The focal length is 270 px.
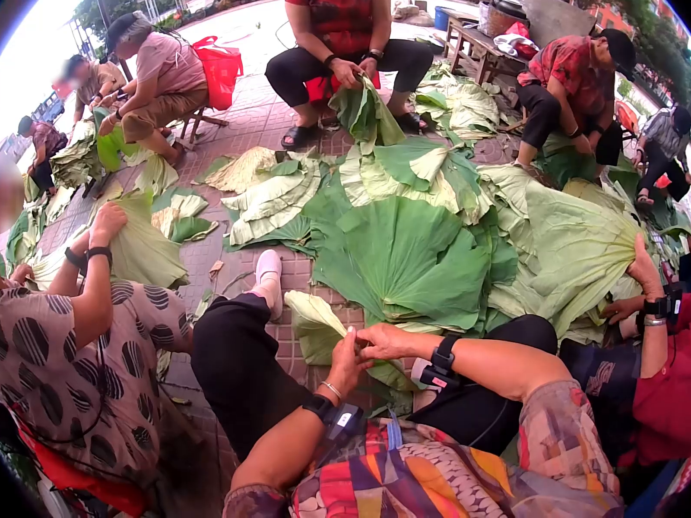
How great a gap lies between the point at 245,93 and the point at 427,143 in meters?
1.270

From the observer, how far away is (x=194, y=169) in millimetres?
1081

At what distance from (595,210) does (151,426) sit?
3.275ft

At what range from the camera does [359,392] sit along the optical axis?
653mm

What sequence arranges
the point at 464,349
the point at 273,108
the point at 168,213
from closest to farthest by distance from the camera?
1. the point at 464,349
2. the point at 168,213
3. the point at 273,108

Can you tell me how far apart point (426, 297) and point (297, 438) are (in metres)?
0.499

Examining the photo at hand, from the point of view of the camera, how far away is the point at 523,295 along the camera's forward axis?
0.666 meters

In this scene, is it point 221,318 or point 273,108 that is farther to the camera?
point 273,108

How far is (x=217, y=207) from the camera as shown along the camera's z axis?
0.981 meters

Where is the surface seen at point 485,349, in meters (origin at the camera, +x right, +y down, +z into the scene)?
(0.199, 0.130, 0.325)

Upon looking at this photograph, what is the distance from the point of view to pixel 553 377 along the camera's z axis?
0.747 ft

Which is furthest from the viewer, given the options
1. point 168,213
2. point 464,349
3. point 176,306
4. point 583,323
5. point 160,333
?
point 168,213

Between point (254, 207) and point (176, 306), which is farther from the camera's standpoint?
point (254, 207)

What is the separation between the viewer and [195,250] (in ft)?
2.911

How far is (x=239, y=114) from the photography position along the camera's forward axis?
127.1 cm

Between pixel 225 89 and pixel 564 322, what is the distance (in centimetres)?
158.8

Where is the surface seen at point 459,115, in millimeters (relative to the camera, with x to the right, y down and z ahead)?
(584, -740, 1133)

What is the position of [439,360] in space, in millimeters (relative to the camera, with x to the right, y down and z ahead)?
(143, 155, 367)

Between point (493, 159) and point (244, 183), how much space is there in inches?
44.18

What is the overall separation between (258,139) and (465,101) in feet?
3.962

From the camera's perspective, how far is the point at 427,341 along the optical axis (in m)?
0.397

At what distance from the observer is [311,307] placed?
1.940 feet
